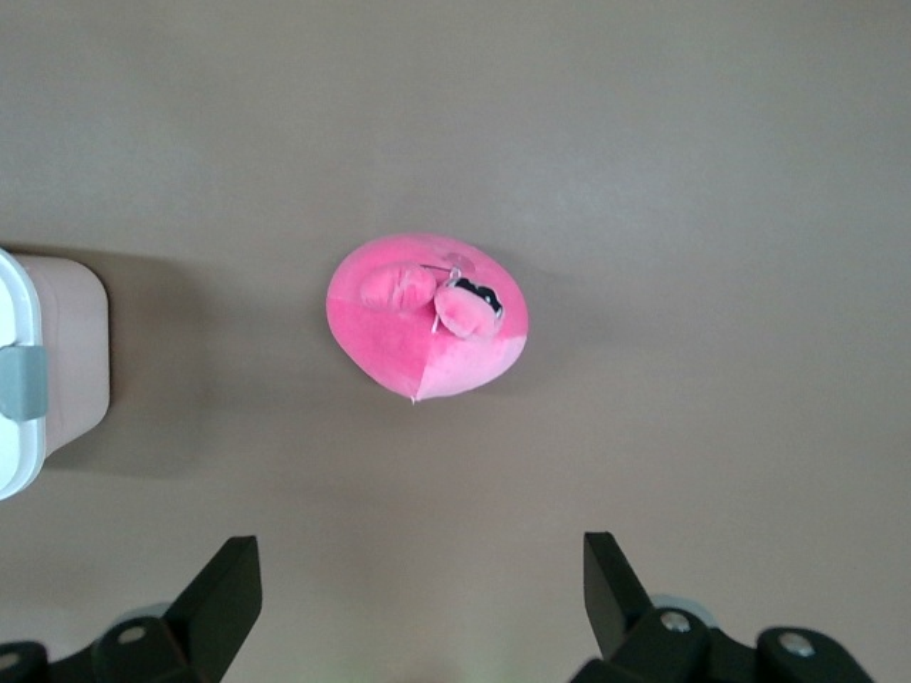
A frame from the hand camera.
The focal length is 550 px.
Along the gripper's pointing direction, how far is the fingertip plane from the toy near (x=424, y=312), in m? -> 0.290 metres
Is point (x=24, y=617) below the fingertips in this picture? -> yes
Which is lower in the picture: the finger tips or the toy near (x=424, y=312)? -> the finger tips
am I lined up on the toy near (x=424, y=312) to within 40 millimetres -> no
